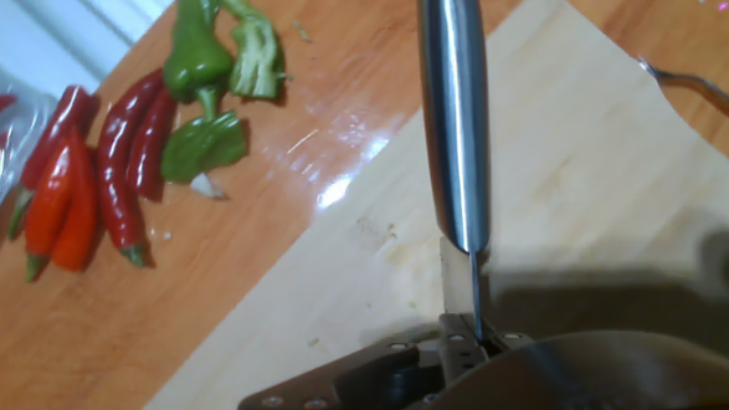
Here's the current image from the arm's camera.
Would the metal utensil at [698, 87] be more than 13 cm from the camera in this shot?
yes
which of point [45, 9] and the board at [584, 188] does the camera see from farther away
point [45, 9]
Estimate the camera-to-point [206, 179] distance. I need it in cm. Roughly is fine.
32 cm
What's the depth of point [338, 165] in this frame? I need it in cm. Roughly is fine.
32 cm
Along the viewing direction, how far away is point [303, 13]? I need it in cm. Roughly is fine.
32 cm
